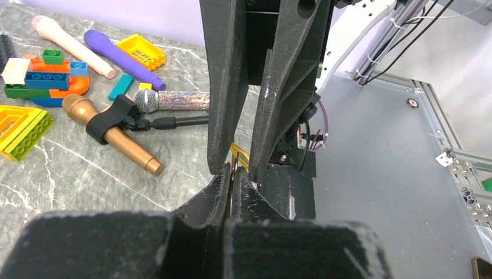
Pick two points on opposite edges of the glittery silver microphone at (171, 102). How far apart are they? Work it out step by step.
Physical size: about 3.9 cm
Edge pixels: (171, 91), (171, 110)
Size in pixels = 110 - 91 = 19 px
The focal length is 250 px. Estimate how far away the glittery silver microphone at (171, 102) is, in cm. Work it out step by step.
Distance from the camera = focal length * physical size / size in pixels = 250 * 3.9 / 19 = 51.3 cm
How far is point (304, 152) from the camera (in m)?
0.557
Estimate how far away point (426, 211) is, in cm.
54.8
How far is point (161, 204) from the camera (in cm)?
43.9
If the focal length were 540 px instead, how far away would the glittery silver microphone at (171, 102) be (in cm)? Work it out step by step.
Distance from the camera = focal length * physical size / size in pixels = 540 * 3.9 / 19 = 110.8 cm
